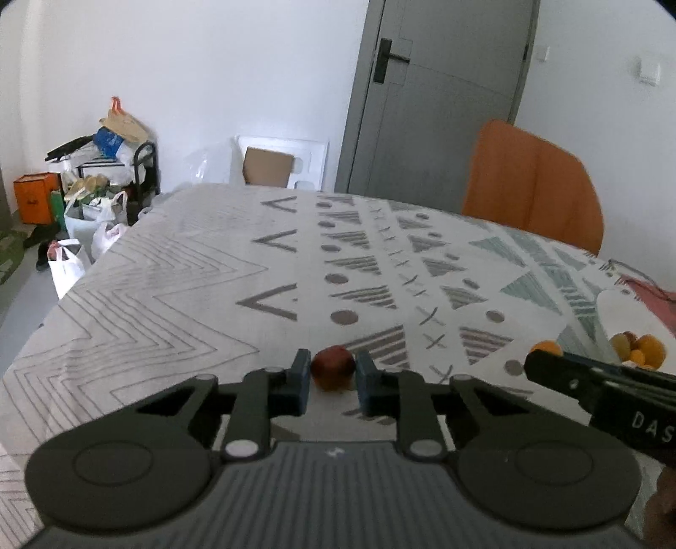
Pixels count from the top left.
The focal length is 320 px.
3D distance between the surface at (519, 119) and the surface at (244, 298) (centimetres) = 177
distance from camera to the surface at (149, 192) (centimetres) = 147
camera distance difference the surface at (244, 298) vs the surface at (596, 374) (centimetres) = 11
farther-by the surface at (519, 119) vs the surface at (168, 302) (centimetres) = 111
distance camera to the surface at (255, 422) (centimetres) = 7
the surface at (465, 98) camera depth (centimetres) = 132
